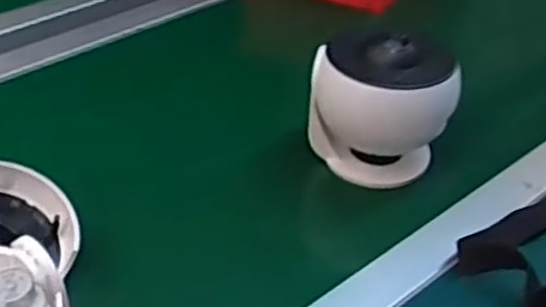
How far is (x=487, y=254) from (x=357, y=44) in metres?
0.197

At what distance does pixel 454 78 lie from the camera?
602 millimetres

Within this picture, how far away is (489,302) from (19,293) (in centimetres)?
30.6

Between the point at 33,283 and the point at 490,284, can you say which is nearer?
the point at 33,283

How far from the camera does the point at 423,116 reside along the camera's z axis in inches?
25.01

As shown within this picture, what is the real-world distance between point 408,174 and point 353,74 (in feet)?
0.364

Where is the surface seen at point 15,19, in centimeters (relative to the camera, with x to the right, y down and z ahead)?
(-28.9, -15.0, 85.0)

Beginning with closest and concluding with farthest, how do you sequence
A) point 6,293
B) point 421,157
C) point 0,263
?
point 6,293, point 0,263, point 421,157

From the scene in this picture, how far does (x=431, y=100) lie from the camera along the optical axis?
24.58 inches

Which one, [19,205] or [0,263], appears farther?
[19,205]

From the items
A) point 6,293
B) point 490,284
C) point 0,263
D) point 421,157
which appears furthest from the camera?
point 421,157

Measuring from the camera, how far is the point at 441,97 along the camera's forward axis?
2.031ft

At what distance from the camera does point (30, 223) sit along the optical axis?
567 millimetres

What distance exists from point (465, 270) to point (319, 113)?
179 mm

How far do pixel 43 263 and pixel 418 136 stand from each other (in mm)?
344

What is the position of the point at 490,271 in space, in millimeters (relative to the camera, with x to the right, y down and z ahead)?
(153, 83, 527)

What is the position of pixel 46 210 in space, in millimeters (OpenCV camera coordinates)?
(-169, 42, 565)

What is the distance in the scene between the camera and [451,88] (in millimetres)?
608

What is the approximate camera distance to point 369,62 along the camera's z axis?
601mm

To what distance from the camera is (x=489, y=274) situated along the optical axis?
0.527 m

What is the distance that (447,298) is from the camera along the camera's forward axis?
0.524 metres

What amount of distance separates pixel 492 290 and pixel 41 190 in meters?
0.335
